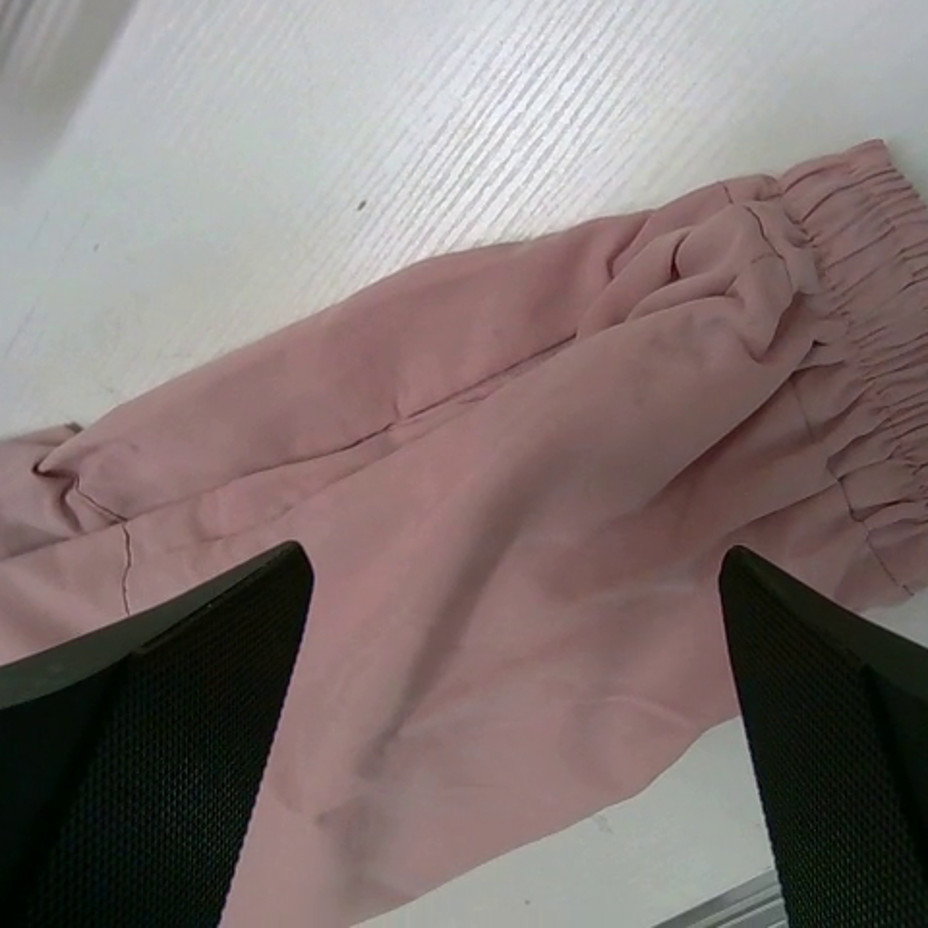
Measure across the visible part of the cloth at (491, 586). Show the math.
Actual size: about 20.5 cm
Opposite edges: (368, 290), (586, 815)
Size in the image = sqrt((586 - 368)^2 + (815 - 290)^2) = 568 px
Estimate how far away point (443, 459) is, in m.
0.25
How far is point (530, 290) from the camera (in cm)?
24.0
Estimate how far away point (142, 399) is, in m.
0.30
